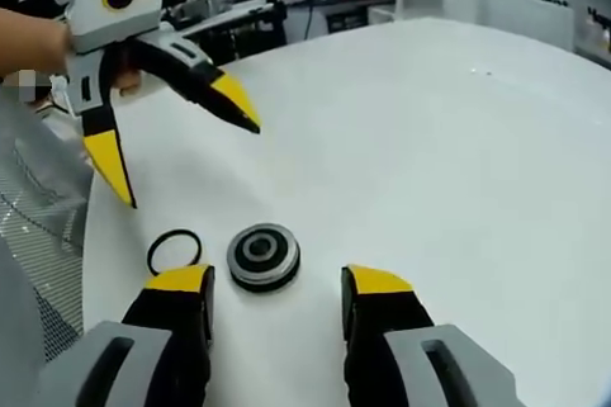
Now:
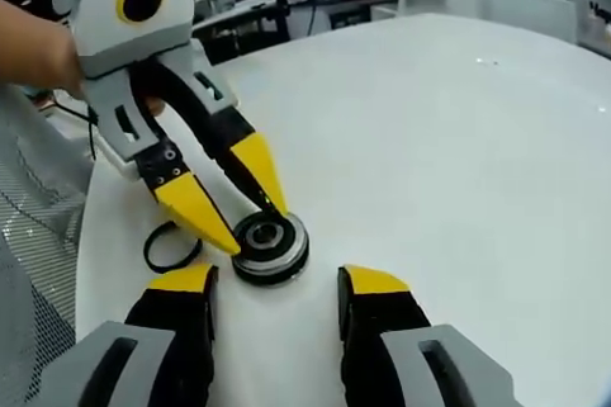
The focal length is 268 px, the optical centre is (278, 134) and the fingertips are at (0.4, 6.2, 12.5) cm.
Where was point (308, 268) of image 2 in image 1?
[301, 276]
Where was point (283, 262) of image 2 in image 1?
[277, 272]
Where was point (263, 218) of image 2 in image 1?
[258, 231]
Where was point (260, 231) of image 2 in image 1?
[255, 244]
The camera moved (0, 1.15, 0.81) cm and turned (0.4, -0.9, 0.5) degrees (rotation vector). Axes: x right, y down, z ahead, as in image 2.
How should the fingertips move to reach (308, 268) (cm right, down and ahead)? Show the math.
In image 1: (301, 276)
Lens distortion: too large to triangulate
Depth: about 13.1 cm
Right of the camera: about 1.6 cm
Down from the camera: about 7.2 cm
From the fingertips = (right, down, depth) - fingertips = (1.6, 7.2, 13.1) - (0.4, 6.2, 12.5) = (1.2, 1.0, 0.6) cm
Between the fingers? maybe
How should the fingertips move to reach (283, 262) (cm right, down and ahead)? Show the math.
In image 1: (277, 272)
Lens distortion: too large to triangulate
Depth: about 11.8 cm
Right of the camera: about 0.2 cm
Down from the camera: about 6.1 cm
From the fingertips = (right, down, depth) - fingertips = (0.2, 6.1, 11.8) - (0.4, 6.2, 12.5) = (-0.2, -0.1, -0.7) cm
Between the fingers? yes
